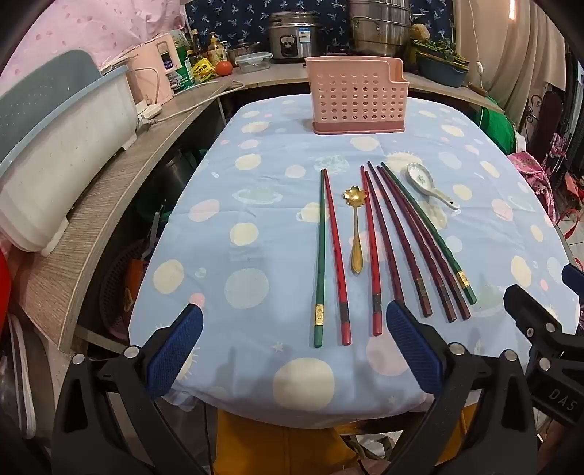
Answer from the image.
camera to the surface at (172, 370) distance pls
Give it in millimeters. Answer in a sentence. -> From the lens, the surface at (172, 370) is about 70 millimeters away.
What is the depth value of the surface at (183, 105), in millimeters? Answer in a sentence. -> From the lens, the surface at (183, 105) is about 460 millimeters away.
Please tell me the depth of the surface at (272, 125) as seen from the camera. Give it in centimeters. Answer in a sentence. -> Measured from the camera, the surface at (272, 125) is 43.4 centimeters away.
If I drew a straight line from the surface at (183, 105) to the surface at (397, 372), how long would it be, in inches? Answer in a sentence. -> The actual distance between the surface at (183, 105) and the surface at (397, 372) is close to 26.2 inches.
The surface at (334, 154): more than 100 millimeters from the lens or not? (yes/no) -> yes
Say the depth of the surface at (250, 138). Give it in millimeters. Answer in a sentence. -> The distance from the camera to the surface at (250, 138) is 411 millimeters.
